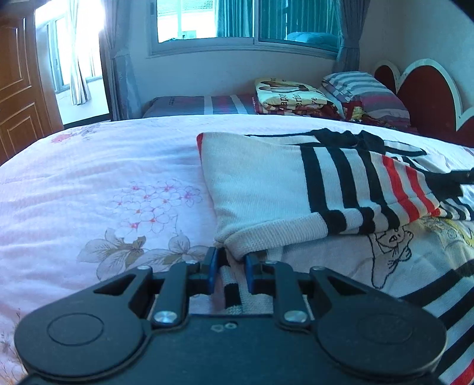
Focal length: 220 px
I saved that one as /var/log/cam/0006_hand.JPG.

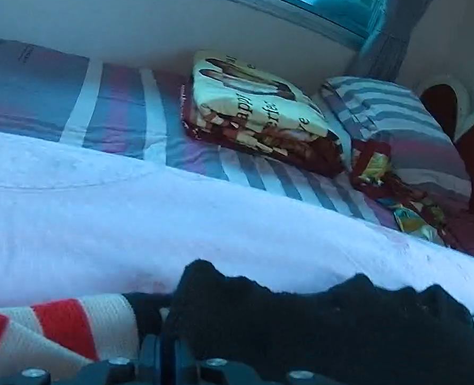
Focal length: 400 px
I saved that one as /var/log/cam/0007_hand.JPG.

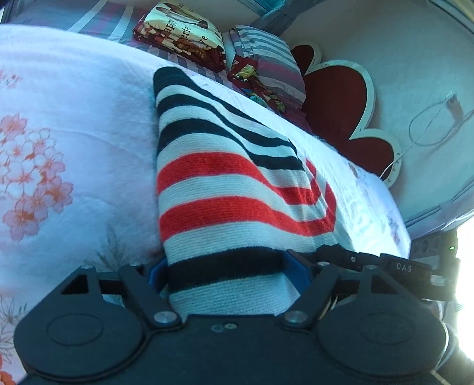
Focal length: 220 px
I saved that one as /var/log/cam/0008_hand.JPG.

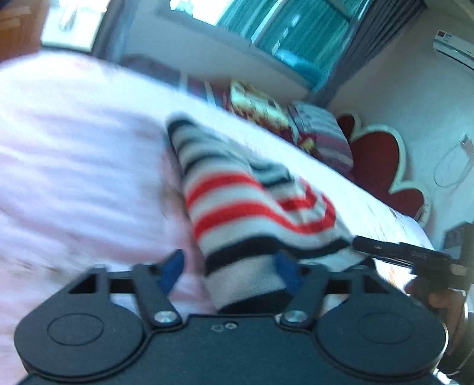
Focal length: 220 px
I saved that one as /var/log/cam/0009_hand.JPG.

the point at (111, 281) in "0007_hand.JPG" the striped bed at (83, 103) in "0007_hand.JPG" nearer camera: point at (111, 281) in "0007_hand.JPG"
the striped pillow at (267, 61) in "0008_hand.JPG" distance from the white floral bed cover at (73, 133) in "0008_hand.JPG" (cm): 124.2
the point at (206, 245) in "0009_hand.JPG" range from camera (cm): 17.6
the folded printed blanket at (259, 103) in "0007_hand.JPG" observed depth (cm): 113.8
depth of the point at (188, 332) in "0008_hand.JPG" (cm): 5.4
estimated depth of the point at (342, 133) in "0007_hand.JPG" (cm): 143.7
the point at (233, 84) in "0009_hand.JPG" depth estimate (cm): 146.9
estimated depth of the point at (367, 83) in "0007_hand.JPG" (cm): 155.6
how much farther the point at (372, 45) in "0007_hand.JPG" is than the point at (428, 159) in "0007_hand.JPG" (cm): 44.4
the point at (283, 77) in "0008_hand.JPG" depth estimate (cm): 116.0
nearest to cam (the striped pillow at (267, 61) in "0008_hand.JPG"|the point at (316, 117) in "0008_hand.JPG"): striped pillow at (267, 61) in "0008_hand.JPG"
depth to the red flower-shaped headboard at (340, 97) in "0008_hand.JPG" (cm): 130.2
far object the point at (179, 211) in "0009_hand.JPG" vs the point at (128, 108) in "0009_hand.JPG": point at (128, 108) in "0009_hand.JPG"
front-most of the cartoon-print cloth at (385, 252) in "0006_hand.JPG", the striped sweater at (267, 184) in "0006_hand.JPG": cartoon-print cloth
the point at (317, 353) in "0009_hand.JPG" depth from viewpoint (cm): 4.4
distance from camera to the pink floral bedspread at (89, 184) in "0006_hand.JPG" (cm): 21.1
